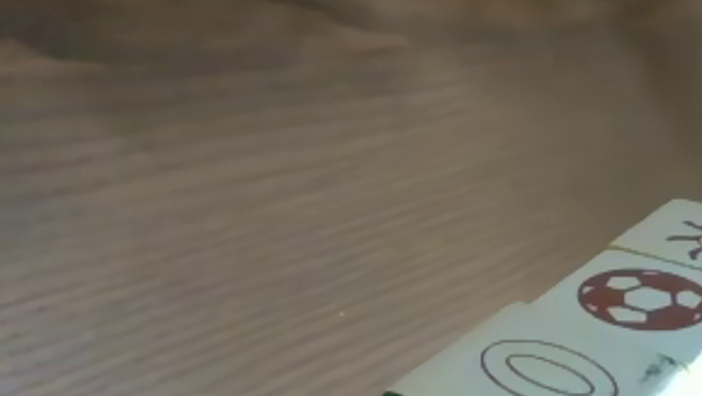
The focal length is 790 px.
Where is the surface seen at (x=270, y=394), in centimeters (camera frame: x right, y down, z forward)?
(-2.2, 5.6, 22.7)

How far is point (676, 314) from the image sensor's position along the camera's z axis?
11.2cm

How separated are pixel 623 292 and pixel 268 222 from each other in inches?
5.04

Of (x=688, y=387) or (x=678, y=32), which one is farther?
(x=678, y=32)

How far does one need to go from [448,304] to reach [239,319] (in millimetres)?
84

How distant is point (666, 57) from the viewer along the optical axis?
0.380 meters

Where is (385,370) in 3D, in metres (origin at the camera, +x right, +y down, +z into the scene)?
(0.011, 0.056, 0.255)

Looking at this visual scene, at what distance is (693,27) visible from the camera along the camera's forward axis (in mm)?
401

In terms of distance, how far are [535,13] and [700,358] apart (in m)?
0.231

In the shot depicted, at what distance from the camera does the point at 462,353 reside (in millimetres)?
106

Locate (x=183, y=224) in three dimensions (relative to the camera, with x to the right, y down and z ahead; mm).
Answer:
(-42, 7, 212)

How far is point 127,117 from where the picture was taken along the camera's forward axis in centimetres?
20.4

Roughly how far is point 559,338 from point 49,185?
0.129 meters

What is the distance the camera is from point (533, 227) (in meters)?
0.308

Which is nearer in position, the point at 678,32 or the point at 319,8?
the point at 319,8

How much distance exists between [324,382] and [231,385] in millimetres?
32

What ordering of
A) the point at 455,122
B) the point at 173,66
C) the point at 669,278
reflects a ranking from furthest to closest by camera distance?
1. the point at 455,122
2. the point at 173,66
3. the point at 669,278

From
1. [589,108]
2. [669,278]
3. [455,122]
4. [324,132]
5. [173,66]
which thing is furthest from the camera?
[589,108]

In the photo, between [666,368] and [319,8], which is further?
[319,8]

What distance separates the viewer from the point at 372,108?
25.5 centimetres

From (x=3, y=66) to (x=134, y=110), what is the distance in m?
0.030

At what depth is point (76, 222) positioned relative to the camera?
0.640 ft

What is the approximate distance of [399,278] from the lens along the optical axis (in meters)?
0.261
